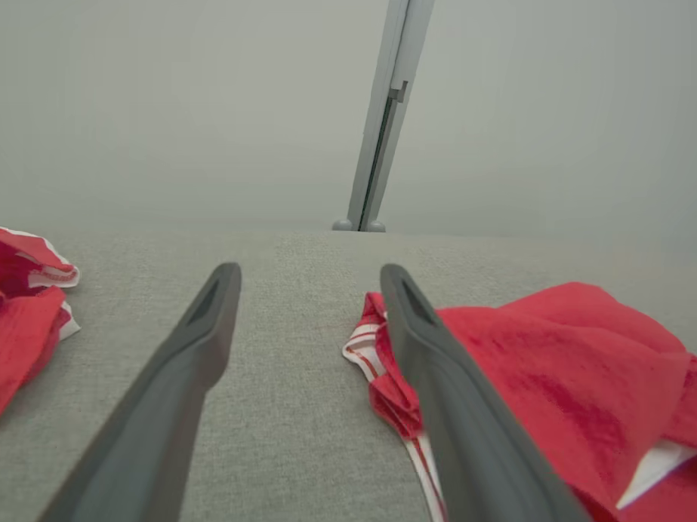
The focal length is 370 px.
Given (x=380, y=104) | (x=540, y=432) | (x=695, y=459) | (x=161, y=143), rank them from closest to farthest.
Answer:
(x=540, y=432) → (x=695, y=459) → (x=161, y=143) → (x=380, y=104)

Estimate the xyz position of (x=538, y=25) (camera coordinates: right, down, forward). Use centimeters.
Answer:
(31.2, -38.7, 60.7)

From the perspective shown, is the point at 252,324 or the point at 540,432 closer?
the point at 540,432

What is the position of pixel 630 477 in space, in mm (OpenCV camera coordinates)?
(124, 96, 168)

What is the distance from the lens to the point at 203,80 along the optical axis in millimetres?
541

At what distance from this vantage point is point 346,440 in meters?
0.19

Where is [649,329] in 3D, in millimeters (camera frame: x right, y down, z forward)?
(188, 43, 240)

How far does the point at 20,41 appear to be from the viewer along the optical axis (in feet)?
1.50

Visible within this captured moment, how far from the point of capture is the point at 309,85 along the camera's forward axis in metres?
0.58

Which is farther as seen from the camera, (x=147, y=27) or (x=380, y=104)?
(x=380, y=104)

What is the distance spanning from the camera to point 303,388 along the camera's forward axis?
0.21 m

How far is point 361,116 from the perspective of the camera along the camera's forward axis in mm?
628

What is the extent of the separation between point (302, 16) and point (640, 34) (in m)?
0.59

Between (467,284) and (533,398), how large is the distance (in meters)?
0.17

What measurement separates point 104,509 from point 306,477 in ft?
0.46

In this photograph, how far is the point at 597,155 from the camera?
76.2cm

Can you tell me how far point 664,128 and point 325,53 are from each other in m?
0.70

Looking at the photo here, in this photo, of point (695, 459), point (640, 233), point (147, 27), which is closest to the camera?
point (695, 459)

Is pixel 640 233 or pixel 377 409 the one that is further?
pixel 640 233

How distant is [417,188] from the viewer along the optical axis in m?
0.73

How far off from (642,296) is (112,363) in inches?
18.92

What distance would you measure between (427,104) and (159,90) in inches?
17.21

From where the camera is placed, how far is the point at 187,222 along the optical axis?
657 mm
